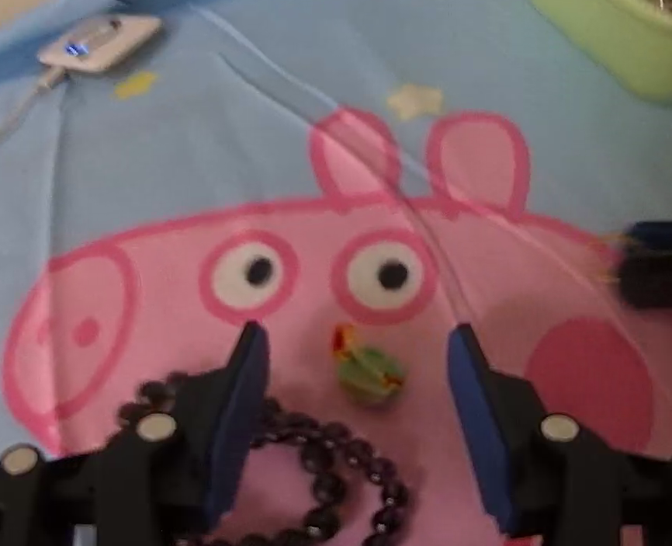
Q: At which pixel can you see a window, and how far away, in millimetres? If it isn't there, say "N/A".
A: N/A
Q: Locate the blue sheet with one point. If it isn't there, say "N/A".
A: (233, 122)
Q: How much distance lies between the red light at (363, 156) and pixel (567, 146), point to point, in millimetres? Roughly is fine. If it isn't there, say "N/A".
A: N/A
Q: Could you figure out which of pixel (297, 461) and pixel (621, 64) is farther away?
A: Pixel (621, 64)
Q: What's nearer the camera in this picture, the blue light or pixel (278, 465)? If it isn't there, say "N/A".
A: Pixel (278, 465)
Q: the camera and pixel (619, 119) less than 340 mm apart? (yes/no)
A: Yes
